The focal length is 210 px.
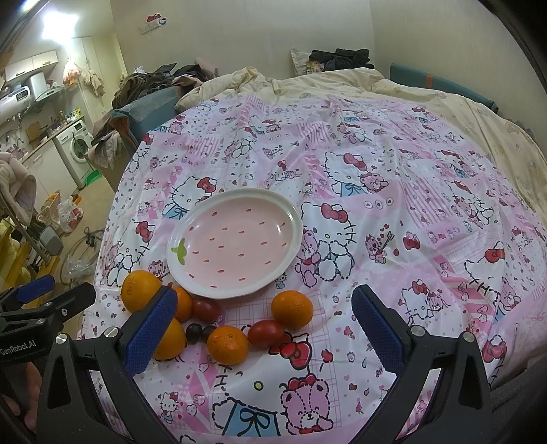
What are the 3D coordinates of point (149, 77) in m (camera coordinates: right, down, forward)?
(-0.549, -0.713, 0.695)

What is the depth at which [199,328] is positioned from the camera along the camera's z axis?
215 millimetres

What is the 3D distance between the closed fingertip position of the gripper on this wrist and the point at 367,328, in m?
0.067

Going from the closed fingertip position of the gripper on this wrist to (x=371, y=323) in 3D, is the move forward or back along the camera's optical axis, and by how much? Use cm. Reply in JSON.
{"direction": "back", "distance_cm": 4.9}

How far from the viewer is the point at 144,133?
50.3cm

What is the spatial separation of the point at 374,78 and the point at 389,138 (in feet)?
2.968

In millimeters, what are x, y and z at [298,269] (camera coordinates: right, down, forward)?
(42, 53, 255)

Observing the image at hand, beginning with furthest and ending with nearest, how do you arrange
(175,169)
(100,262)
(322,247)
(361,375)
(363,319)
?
(175,169), (100,262), (322,247), (361,375), (363,319)

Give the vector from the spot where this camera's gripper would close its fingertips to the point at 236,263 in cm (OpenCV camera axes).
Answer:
(-4.1, 1.3, 15.7)

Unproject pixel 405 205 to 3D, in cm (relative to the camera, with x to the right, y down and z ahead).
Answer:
(23.1, -3.6, 28.9)

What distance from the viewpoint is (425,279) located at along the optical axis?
0.208 m

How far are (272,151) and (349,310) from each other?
0.406 m

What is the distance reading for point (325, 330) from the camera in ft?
0.606

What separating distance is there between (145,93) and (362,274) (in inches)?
39.26

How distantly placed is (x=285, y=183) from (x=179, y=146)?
345 mm

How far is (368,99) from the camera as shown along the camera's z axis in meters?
0.773

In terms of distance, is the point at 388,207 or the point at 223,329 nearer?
the point at 223,329

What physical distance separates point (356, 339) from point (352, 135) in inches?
17.50

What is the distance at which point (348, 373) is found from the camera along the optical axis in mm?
149

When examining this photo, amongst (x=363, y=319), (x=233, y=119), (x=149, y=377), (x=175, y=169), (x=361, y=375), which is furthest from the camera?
(x=233, y=119)

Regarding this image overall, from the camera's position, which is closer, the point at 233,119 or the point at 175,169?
the point at 175,169

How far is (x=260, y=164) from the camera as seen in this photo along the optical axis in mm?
434

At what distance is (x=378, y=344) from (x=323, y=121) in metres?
0.599

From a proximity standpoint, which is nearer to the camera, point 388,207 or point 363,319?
point 363,319

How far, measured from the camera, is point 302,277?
0.250 meters

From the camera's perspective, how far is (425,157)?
37.4 centimetres

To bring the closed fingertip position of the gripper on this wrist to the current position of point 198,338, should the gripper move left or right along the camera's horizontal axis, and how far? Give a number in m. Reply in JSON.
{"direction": "left", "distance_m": 0.078}
